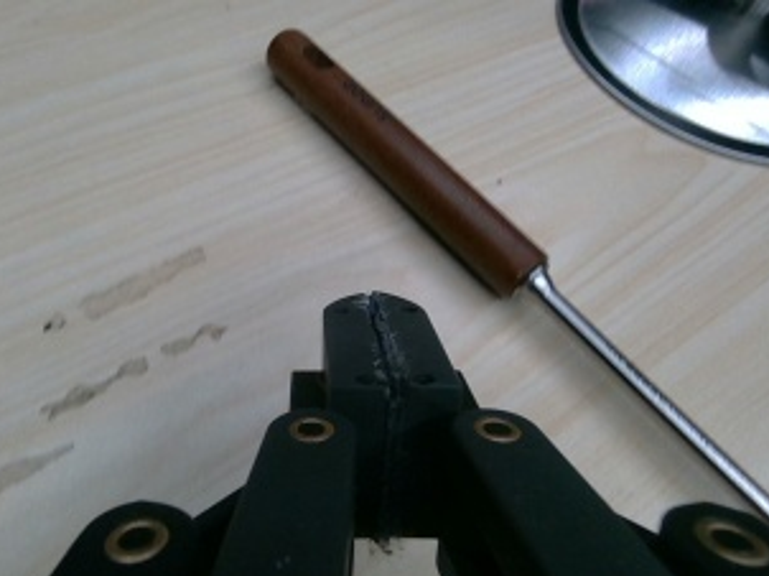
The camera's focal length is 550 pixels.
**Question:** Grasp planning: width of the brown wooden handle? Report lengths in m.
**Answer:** 0.017 m

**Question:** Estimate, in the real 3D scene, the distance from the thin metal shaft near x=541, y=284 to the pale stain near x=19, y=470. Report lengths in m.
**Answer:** 0.150 m

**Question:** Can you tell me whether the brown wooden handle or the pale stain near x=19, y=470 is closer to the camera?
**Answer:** the pale stain

